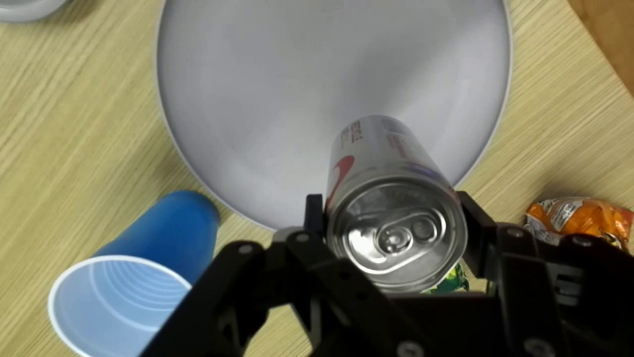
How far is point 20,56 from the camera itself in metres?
0.271

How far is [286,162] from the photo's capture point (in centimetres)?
30.6

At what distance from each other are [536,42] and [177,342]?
31.4 centimetres

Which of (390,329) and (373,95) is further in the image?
(373,95)

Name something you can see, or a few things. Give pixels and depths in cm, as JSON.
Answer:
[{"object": "blue cup", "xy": [173, 233], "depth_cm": 24.6}]

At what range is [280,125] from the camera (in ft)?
0.966

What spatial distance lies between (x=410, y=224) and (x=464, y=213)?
2.6 centimetres

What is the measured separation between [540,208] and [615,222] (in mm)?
57

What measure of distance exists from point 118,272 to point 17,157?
137 mm

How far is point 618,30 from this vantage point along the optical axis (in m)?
0.961

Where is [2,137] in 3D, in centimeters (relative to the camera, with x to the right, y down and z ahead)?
(-25.8, -3.0, 29.3)

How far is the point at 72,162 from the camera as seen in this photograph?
0.303 m

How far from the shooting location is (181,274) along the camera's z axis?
211 millimetres

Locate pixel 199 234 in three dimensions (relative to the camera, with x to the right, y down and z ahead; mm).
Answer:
(-90, 45, 270)

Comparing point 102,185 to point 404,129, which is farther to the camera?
point 102,185

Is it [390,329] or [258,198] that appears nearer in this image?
[390,329]

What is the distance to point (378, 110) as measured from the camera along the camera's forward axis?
0.960 ft

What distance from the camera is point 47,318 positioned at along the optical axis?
1.190 ft
